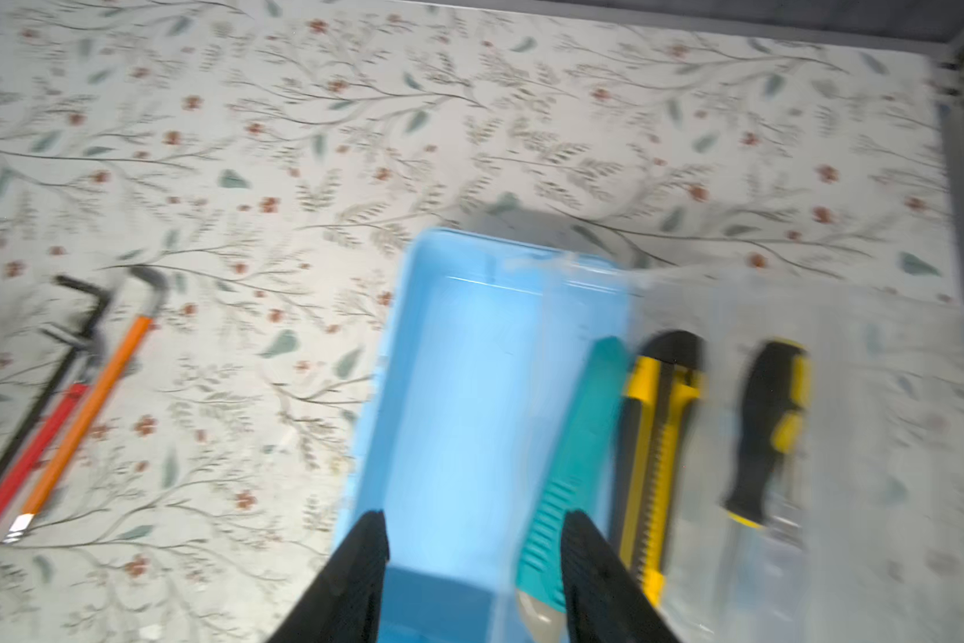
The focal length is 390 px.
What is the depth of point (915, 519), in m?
0.282
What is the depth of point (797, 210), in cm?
34.2
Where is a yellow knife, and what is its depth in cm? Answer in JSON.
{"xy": [656, 453], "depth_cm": 21.5}
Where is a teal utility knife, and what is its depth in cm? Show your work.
Position in the image: (578, 447)
Edge pixels: (544, 484), (597, 498)
Apparent size = sqrt((597 - 544)^2 + (498 - 484)^2) = 55 px
Real size ≈ 3.0 cm
Distance = focal length * real size / apparent size = 390 * 3.0 / 55 = 21.3 cm
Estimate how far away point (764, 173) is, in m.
0.352
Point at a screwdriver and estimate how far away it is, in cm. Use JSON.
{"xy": [765, 430], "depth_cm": 17.9}
